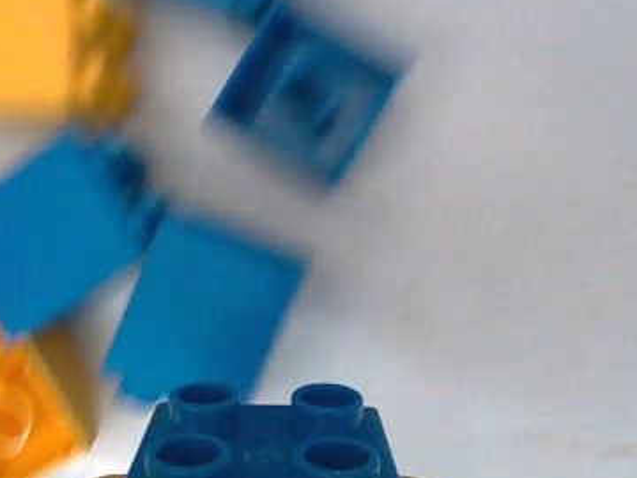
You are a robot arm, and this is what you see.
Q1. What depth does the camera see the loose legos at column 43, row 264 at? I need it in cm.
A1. Roughly 14.5 centimeters

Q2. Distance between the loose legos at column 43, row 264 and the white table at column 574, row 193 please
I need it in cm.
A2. Roughly 12.2 centimeters

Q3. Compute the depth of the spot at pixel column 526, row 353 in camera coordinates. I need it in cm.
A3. Roughly 17.0 centimeters

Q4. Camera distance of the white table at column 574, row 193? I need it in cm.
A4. Roughly 16.9 centimeters

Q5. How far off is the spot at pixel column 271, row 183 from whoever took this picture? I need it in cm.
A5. Roughly 17.3 centimeters

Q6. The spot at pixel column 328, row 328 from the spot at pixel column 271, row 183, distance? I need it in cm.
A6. Roughly 3.9 centimeters

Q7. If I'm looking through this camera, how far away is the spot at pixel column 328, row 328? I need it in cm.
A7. Roughly 17.3 centimeters

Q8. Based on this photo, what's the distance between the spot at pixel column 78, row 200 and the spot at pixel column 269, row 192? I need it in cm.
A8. Roughly 4.8 centimeters

